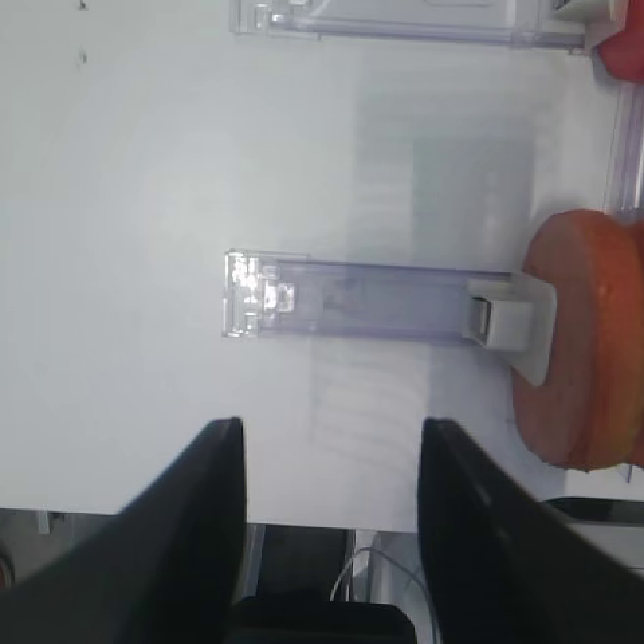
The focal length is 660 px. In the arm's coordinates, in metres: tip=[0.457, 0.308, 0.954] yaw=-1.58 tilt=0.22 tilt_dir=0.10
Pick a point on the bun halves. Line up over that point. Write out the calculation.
Bun halves: pixel (631, 354)
Going straight down, the gripper lands at: (337, 296)
Gap right in the picture ~ 0.087 m
Gap up in the picture ~ -0.002 m
Picture right, in the arm's axes = (cos(yaw), sin(yaw)) = (cos(-1.58), sin(-1.58)) = (-0.009, -1.000)
Picture up, in the arm's axes = (-sin(yaw), cos(yaw)) = (1.000, -0.009)
Move = gap right * picture right + gap up * picture up = 0.087 * (-0.009, -1.000) + (-0.002) * (1.000, -0.009) = (-0.003, -0.087) m
Goal = tip + move = (0.457, 0.308) + (-0.003, -0.087) = (0.454, 0.221) m
Distance to move = sqrt((-0.003)**2 + (-0.087)**2) = 0.087 m
Lined up before moving (within 0.02 m)? 0.087 >= 0.02, so no
